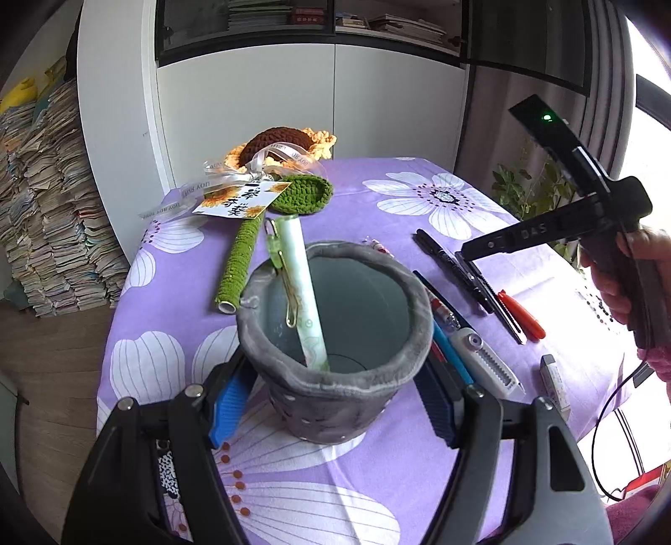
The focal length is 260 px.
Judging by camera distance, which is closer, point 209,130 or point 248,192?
point 248,192

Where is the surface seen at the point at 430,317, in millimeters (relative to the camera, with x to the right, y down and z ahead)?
(34, 16, 89)

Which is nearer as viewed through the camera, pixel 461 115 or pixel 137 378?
pixel 137 378

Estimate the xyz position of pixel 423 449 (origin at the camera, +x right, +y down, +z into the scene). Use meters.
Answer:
(0.054, 0.111, 0.128)

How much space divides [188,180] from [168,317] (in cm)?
64.9

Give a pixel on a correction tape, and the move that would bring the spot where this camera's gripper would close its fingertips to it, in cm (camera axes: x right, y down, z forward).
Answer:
(487, 361), offset (11.2, 3.0, 3.0)

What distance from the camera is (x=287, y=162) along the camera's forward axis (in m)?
0.34

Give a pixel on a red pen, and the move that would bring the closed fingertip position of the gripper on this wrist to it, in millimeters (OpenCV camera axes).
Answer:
(520, 315), offset (176, 5, 68)

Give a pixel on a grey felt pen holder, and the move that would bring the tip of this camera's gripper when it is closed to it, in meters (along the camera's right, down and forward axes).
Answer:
[336,361], offset (0.000, 0.018, 0.020)

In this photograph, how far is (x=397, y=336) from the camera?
4.08 inches

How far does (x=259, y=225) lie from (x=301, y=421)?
0.762ft

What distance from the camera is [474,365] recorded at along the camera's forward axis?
0.533 feet

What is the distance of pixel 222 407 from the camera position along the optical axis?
71 millimetres

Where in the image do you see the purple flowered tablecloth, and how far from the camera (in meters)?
[378, 201], 0.365 meters

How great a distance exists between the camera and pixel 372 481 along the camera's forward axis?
114mm

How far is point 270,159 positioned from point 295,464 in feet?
1.17

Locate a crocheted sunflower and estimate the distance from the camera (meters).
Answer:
(302, 195), 0.337 meters

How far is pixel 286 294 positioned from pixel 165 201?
42.3 cm

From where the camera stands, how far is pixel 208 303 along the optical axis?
8.32 inches

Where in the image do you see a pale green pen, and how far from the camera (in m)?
(300, 285), 0.097 m

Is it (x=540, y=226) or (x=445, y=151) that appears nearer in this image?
(x=540, y=226)

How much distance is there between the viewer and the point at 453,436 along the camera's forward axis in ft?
0.20

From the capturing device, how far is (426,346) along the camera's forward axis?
8.0 cm
